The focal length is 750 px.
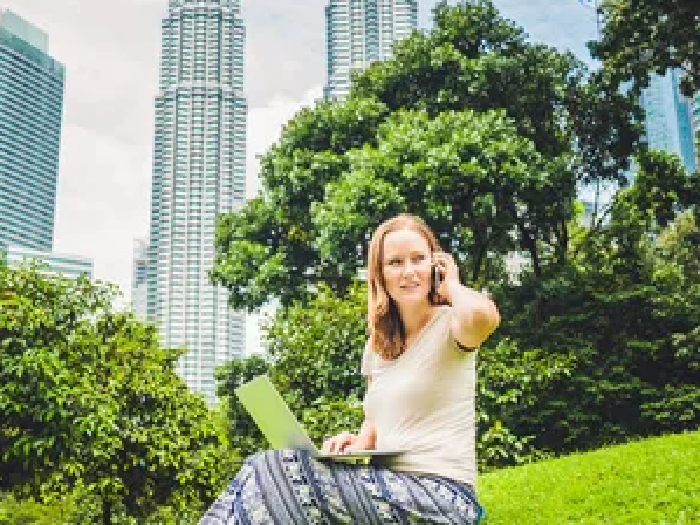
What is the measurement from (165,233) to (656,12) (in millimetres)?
57901

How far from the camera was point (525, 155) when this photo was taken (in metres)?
14.8

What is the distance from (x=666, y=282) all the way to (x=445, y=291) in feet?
44.9

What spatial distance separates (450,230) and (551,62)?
4259mm

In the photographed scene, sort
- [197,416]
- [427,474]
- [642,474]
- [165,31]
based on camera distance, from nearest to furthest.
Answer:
1. [427,474]
2. [642,474]
3. [197,416]
4. [165,31]

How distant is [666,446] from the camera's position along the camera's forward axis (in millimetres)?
6619

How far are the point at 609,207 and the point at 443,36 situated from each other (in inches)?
220

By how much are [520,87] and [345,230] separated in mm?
5322

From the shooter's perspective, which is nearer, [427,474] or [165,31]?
[427,474]

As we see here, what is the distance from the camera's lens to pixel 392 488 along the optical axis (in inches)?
150

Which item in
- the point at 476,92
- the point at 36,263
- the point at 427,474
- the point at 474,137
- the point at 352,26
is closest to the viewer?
the point at 427,474

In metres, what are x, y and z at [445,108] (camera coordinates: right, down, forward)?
(2.04, -3.38, 16.91)

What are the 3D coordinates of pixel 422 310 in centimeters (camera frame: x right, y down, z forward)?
(36, 25, 404)

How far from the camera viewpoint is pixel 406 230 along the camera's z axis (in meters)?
4.09

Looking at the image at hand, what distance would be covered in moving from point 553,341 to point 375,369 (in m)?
11.8

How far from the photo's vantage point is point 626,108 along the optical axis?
1621 centimetres

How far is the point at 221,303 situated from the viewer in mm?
66398

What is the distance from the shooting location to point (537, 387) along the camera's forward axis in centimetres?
1429

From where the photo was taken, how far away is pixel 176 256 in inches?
2553

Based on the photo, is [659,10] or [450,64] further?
[450,64]

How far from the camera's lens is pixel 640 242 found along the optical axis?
19.3 metres

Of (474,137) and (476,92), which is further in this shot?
(476,92)

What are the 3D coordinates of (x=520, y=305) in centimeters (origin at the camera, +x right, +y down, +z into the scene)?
(352, 90, 1660)
